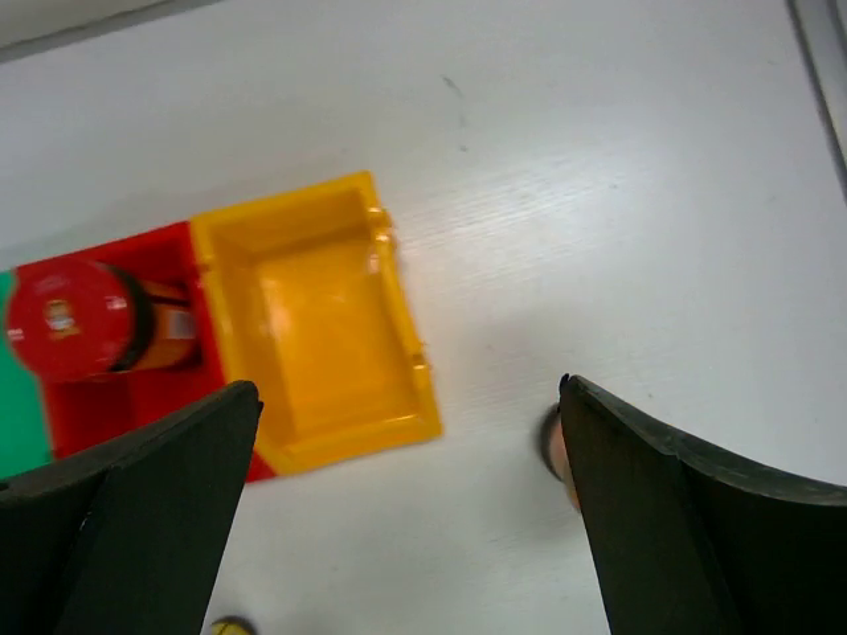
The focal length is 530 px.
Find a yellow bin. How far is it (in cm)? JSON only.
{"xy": [298, 267], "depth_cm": 39.9}
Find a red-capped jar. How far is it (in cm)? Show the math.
Location: (84, 320)
Opposite edges: (90, 261), (107, 372)
Size in pixels = √((107 − 90)² + (372 − 261)²) = 112 px
Physical size ≈ 5.9 cm
Depth = focal length × physical size ÷ size in pixels = 530 × 5.9 ÷ 112 = 27.9 cm
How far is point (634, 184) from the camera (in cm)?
39.2
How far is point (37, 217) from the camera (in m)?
0.417
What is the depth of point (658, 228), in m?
0.390
